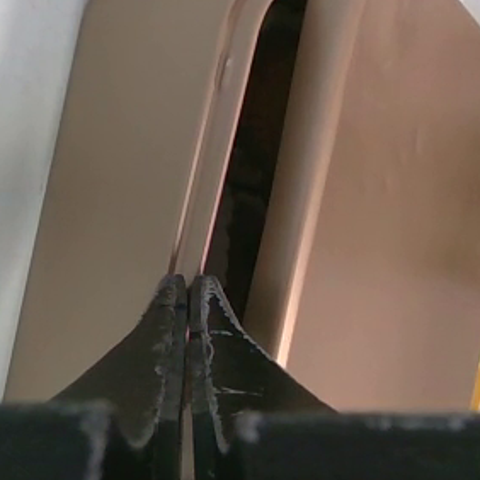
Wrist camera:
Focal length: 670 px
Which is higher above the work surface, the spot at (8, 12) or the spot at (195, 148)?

spot at (195, 148)

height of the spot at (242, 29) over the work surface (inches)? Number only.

2.1

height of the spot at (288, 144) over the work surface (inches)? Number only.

2.5

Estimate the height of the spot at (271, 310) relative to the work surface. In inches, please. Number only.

2.8

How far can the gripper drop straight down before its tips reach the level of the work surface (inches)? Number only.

2.2

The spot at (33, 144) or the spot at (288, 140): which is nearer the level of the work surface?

spot at (33, 144)

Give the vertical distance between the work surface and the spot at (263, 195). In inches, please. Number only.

2.3

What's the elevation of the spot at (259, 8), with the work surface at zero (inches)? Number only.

2.1

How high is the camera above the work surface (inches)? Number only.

5.9

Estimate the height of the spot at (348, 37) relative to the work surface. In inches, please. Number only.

2.7

